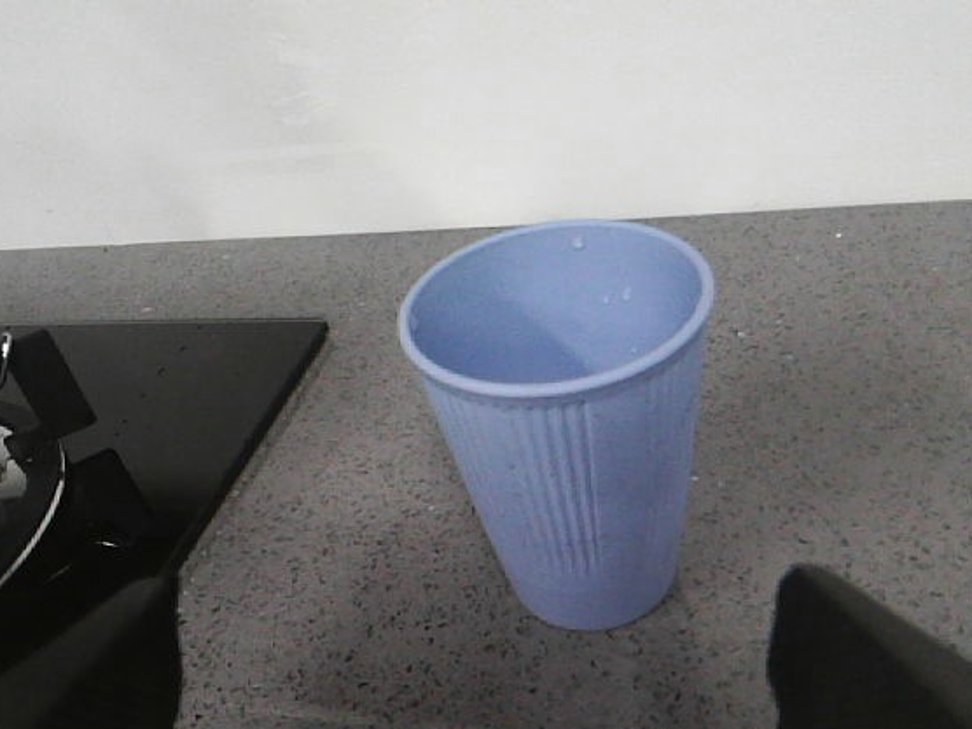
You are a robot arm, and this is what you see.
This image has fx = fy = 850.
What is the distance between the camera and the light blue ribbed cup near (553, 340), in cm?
26.7 centimeters.

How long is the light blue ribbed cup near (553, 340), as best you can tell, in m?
0.116 meters.

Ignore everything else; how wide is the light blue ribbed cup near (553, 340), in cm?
6.8 centimeters.

